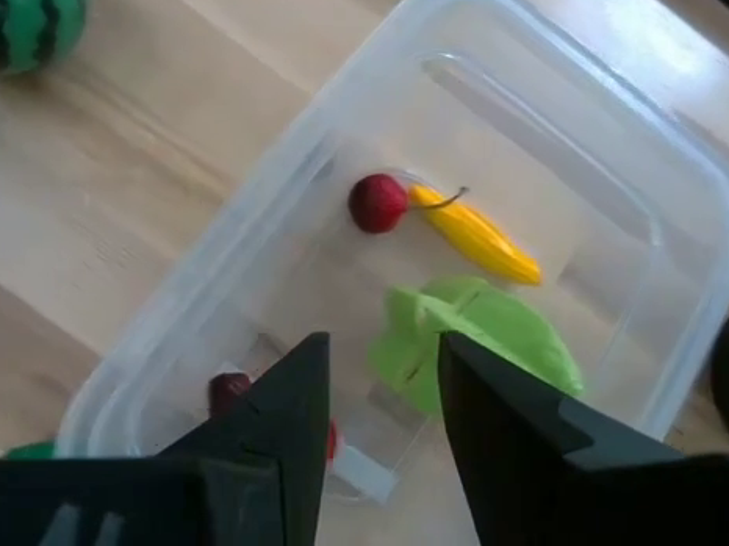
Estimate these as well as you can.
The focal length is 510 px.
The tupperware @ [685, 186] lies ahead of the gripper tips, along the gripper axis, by 5.7 inches.
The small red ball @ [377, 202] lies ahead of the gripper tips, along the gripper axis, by 3.8 inches.
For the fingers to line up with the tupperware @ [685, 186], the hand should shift 6.1 inches to the right.
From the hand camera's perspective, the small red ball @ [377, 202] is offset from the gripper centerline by 0.4 inches up.
